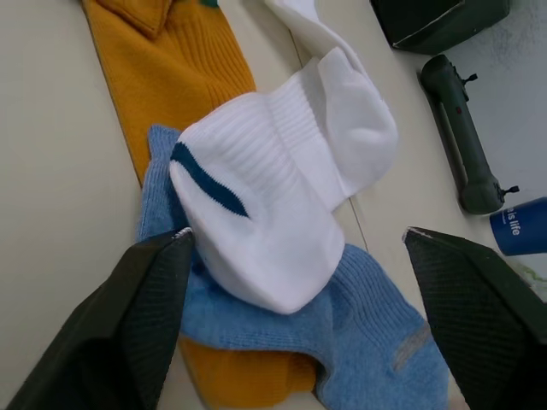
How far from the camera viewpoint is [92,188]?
0.109 metres

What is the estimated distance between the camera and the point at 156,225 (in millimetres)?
100

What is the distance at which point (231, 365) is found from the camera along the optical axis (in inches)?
4.33

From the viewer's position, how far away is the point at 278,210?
12.7 centimetres

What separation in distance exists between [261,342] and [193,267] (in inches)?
1.25

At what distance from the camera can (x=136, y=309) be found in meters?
0.062

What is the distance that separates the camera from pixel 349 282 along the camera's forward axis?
5.99 inches

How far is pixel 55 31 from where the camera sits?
0.381 ft

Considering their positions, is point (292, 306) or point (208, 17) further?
point (208, 17)

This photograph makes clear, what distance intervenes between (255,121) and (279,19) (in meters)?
0.130

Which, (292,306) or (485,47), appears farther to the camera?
(485,47)

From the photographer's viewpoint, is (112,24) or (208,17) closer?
(112,24)

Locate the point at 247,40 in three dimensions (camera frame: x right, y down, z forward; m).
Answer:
(-0.015, -0.095, 0.193)

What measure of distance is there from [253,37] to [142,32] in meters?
0.082

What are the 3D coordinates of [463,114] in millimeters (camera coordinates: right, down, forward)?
(240, -112, 417)

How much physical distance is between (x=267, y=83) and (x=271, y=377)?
0.502 feet

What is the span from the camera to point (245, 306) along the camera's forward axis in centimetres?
11.1
